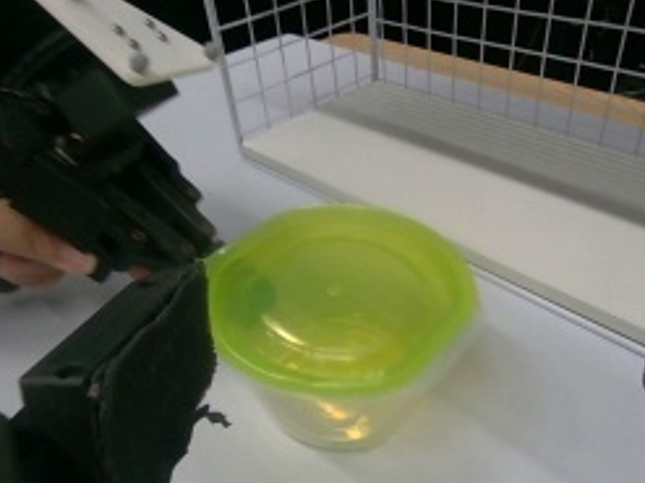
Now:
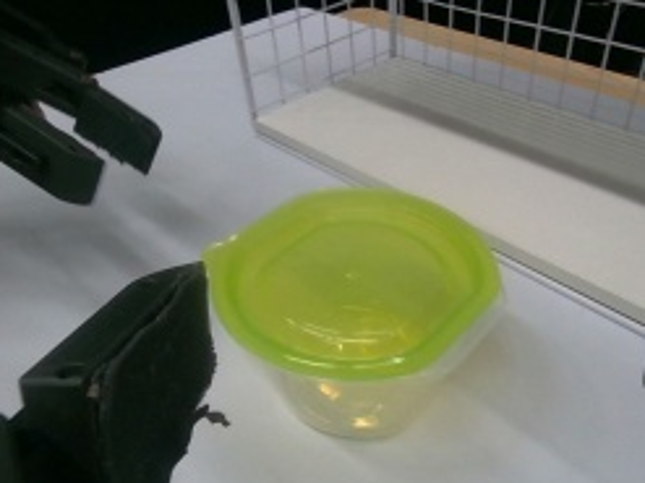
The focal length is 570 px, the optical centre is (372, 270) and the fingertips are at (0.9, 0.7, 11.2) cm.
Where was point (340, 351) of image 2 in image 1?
[323, 365]
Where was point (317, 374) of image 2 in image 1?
[300, 388]
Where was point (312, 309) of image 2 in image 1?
[295, 325]
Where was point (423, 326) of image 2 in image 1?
[405, 340]
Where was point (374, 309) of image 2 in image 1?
[356, 324]
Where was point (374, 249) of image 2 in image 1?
[355, 265]
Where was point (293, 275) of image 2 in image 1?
[277, 291]
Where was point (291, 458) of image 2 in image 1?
[275, 470]
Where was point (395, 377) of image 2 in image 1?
[378, 390]
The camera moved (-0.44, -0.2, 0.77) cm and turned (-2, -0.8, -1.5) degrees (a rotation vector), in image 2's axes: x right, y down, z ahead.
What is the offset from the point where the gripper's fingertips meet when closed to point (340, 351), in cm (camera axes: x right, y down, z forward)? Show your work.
Match in image 1: (323, 365)
Lens distortion: small
Without the rotation = (323, 365) rotated by (2, 0.8, 1.5) degrees = (329, 343)
Disparity in x = 329 − 340 = -11 px
Pixels from centre = 329 − 372 = -43 px
Depth = (focal length × move right − pixels from centre × move ahead) ÷ disparity = (570 × (-0.44) − (-43) × 0.77) ÷ (-11) = (-250.8 − (-33.11)) ÷ (-11) = -217.69 ÷ (-11) = 19.8 cm
Right of the camera = (x − centre x) × depth ÷ focal length = (340 − 372) × 19.8 ÷ 570 = -1.1 cm
Down from the camera = (y − centre y) × depth ÷ focal length = (351 − 270) × 19.8 ÷ 570 = 2.8 cm
Offset = (right, down, depth) − fingertips = (-1.1, 2.8, 19.8) − (0.9, 0.7, 11.2) = (-2.0, 2.1, 8.6) cm
Would closing now pinch that exact spot? no
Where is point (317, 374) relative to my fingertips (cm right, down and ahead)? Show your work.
Match in image 1: (300, 388)
Lens distortion: small
Without the rotation = (300, 388) rotated by (2, 0.8, 1.5) degrees = (306, 365)
Disparity in x = 306 − 317 = -11 px
Pixels from centre = 306 − 372 = -66 px
Depth = (focal length × move right − pixels from centre × move ahead) ÷ disparity = (570 × (-0.44) − (-66) × 0.77) ÷ (-11) = (-250.8 − (-50.82)) ÷ (-11) = -199.98 ÷ (-11) = 18.2 cm
Right of the camera = (x − centre x) × depth ÷ focal length = (317 − 372) × 18.2 ÷ 570 = -1.8 cm
Down from the camera = (y − centre y) × depth ÷ focal length = (374 − 270) × 18.2 ÷ 570 = 3.3 cm
Offset = (right, down, depth) − fingertips = (-1.8, 3.3, 18.2) − (0.9, 0.7, 11.2) = (-2.7, 2.6, 7.0) cm
Would closing now pinch that exact spot? no
